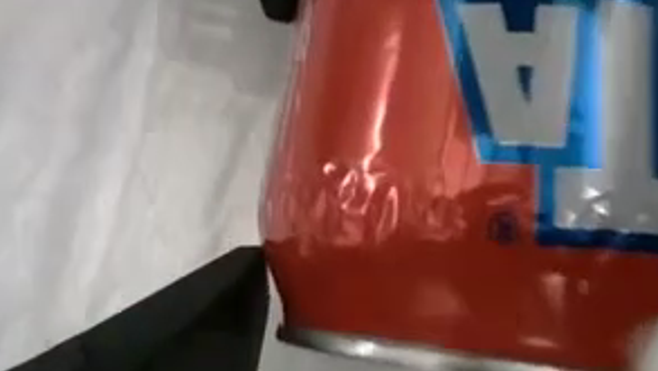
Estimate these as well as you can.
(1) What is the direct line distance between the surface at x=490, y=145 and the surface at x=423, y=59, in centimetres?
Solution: 1.3 centimetres or so.
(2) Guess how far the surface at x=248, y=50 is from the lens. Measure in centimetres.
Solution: The camera is 16.0 centimetres from the surface at x=248, y=50.
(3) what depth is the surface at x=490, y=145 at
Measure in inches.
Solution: Looks like 3.1 inches.
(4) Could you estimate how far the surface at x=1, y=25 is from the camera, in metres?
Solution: Its depth is about 0.163 metres.
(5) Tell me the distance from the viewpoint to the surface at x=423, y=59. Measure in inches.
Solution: Maybe 3.2 inches.
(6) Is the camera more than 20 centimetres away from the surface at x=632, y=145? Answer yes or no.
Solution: no
